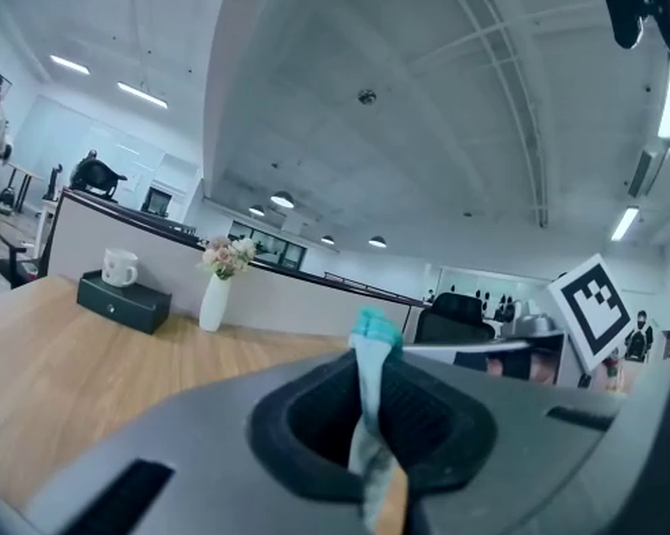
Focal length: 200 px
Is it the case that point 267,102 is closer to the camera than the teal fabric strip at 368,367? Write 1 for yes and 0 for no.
0
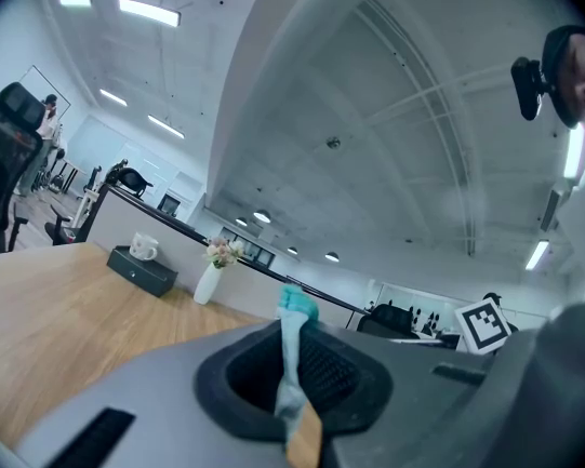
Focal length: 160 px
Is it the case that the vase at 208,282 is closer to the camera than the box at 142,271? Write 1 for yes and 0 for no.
0
